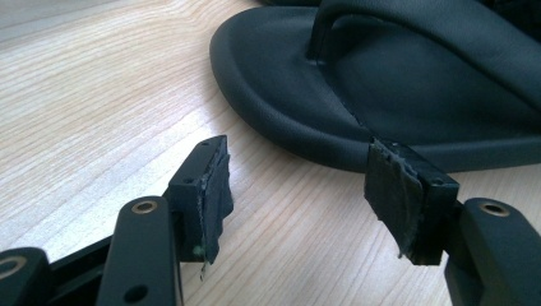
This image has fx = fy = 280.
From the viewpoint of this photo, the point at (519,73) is 0.11m away.
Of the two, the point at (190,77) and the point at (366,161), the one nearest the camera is the point at (366,161).
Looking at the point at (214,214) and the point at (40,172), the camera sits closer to the point at (214,214).
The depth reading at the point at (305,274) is 0.13m.
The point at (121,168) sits 0.12m from the camera.
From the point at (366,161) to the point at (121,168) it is 0.10m.
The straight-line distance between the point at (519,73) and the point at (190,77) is 0.15m.
